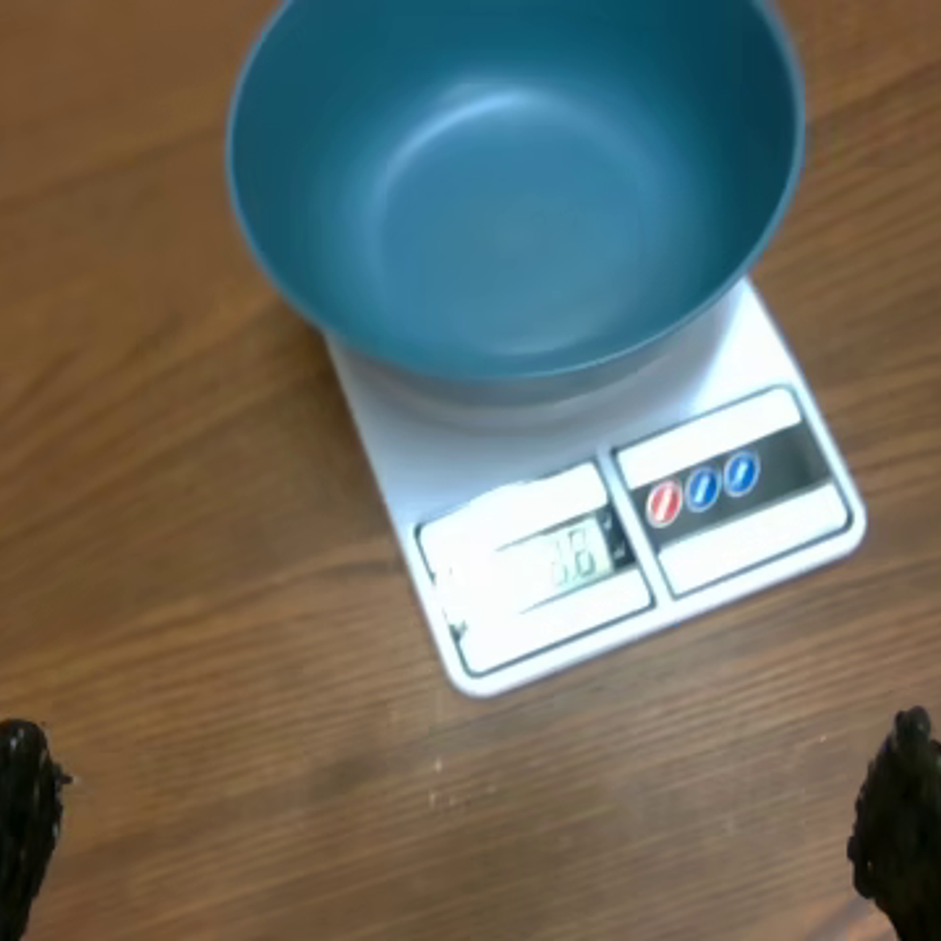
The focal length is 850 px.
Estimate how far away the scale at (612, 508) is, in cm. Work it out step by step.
True size ≈ 15.1 cm
Edge pixels: (395, 526), (803, 377)
Size in pixels = √((803 − 395)² + (526 − 377)²) = 434 px
Depth = focal length × true size / size in pixels = 850 × 15.1 / 434 = 29.6 cm
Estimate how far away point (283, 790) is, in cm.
29.0
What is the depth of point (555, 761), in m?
0.286
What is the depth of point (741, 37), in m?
0.255
